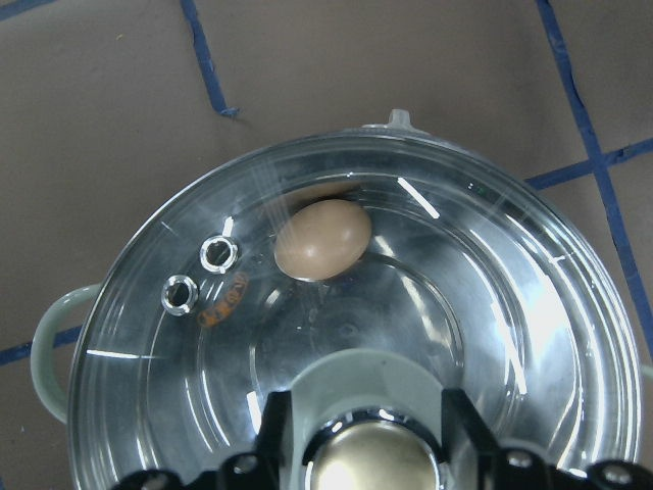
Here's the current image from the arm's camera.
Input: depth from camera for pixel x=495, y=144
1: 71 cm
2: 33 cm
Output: 2
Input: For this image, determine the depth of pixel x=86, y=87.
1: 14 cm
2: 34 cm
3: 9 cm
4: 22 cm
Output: 2
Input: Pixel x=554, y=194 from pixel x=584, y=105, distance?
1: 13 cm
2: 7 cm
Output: 2
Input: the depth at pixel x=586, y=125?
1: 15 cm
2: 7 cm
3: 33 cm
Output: 3
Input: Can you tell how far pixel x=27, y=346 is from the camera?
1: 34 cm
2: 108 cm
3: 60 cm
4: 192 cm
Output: 1
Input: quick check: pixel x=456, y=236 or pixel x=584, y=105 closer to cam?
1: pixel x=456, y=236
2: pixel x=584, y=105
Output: 1
